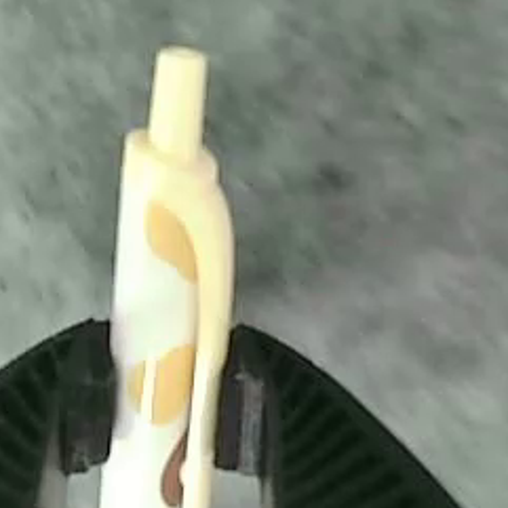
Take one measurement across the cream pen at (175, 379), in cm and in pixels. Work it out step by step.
True span ≈ 1.3 cm
Edges: (116, 375), (219, 382)
Apparent span = √((219 − 116)² + (382 − 375)²) = 103 px
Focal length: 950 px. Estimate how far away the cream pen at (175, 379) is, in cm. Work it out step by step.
Distance from the camera = focal length × true span ÷ apparent span = 950 × 1.3 ÷ 103 = 12.0 cm
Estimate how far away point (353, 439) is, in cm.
10.6
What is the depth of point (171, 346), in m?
0.117
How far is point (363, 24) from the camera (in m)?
0.115
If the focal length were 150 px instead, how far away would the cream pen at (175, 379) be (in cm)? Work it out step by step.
Distance from the camera = focal length × true span ÷ apparent span = 150 × 1.3 ÷ 103 = 1.9 cm
